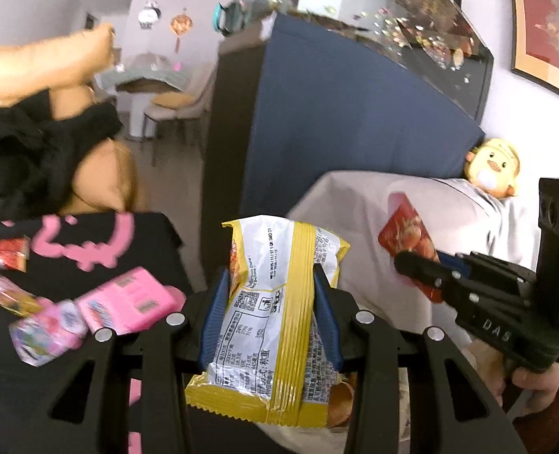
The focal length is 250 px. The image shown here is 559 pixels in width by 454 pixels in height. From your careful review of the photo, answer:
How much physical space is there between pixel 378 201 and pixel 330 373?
333 mm

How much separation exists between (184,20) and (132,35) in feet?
2.988

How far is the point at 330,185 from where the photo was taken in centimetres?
46.3

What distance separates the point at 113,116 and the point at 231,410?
0.621 metres

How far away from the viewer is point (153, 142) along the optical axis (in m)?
2.285

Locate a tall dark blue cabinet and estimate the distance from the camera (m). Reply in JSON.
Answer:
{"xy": [330, 119], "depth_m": 0.419}

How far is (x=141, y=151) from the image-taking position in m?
2.070

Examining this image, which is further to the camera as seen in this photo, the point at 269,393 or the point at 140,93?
the point at 140,93

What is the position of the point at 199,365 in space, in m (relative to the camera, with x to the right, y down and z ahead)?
(-0.024, 0.043, 0.064)

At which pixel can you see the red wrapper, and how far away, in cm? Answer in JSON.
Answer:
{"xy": [407, 235], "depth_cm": 16.1}

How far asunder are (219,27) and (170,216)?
1.119 metres

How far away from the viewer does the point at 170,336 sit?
0.067 m

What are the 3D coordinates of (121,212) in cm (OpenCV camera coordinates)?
(-32.3, -2.7, 42.7)

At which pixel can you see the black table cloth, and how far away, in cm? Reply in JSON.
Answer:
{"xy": [71, 255], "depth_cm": 29.7}

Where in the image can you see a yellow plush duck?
[491, 167]

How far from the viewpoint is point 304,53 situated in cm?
32.3

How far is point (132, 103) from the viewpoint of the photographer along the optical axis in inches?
80.51

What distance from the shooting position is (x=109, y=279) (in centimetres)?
29.7

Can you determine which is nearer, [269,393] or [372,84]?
[269,393]

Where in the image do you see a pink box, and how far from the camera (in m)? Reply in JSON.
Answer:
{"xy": [127, 306], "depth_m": 0.229}

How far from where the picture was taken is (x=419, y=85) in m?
0.451

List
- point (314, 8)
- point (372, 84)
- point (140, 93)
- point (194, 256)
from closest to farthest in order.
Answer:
point (314, 8) → point (372, 84) → point (194, 256) → point (140, 93)
